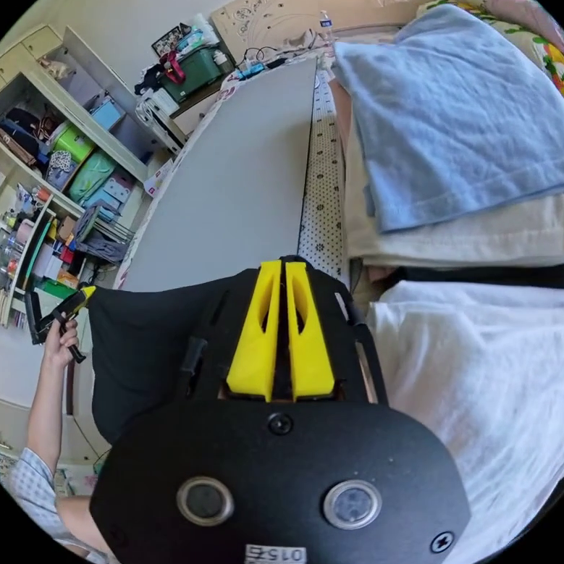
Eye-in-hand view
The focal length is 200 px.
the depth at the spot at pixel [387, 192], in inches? 11.0
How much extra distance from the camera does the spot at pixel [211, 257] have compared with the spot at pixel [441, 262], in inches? 12.6
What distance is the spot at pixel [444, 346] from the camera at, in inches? 6.0
